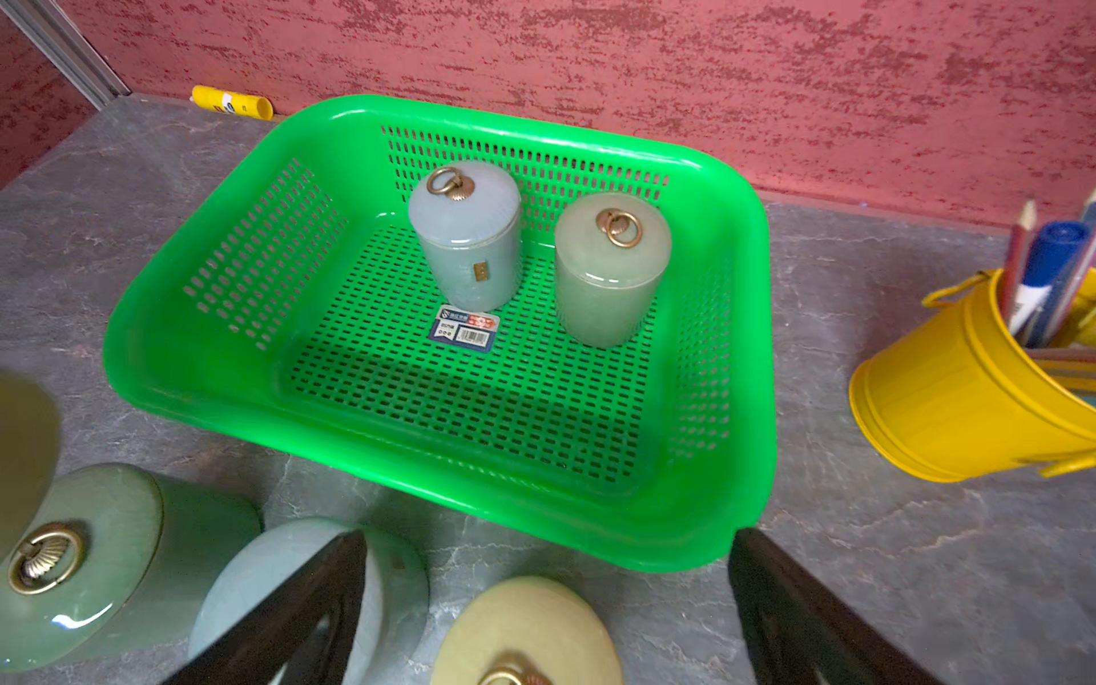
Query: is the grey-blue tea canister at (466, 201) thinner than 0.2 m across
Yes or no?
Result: Yes
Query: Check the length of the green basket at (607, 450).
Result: 0.374 m
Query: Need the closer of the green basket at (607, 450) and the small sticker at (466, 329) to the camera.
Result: The green basket
